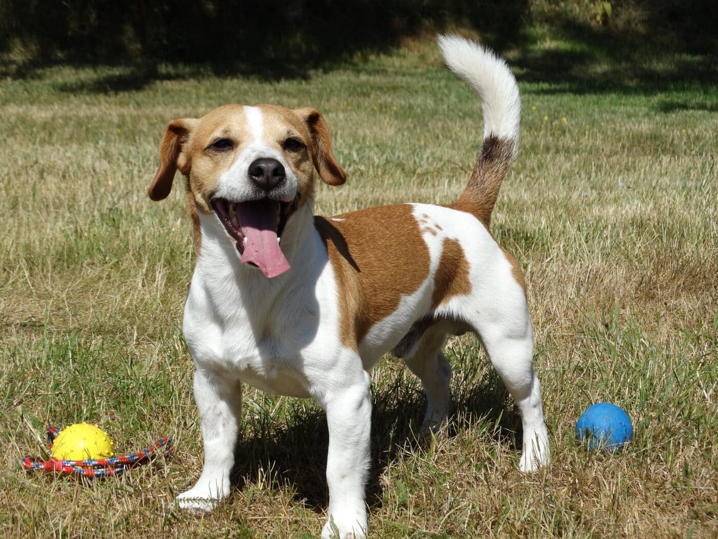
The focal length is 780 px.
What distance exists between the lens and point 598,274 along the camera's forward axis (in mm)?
4949

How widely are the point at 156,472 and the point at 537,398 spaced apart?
1.61 meters

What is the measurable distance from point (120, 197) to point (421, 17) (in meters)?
18.0

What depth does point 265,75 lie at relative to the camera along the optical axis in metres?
18.7

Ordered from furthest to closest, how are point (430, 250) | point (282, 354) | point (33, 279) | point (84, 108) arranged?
point (84, 108) → point (33, 279) → point (430, 250) → point (282, 354)

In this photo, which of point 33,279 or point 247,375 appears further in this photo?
point 33,279

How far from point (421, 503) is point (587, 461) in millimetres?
680

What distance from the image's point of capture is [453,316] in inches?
130

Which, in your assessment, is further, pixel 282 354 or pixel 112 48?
pixel 112 48

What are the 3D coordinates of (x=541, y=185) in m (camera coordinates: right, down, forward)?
(1.65, -0.76, 7.11)

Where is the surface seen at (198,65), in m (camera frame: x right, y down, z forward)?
(-4.05, -5.15, 19.81)

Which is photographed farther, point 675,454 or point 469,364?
point 469,364

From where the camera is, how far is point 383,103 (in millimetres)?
13750

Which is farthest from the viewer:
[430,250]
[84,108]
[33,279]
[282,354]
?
[84,108]

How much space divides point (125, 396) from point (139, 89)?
44.6 ft

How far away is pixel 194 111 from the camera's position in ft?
42.7

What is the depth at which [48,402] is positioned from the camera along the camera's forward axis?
349cm

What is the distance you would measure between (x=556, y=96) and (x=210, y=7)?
11642mm

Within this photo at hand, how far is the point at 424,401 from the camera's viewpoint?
13.0 feet

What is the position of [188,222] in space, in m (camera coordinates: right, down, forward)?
(-1.28, -0.36, 5.89)

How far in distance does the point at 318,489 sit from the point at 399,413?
747 millimetres

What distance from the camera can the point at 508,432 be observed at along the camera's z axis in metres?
3.67

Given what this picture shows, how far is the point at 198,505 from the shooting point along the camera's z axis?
2.92 metres
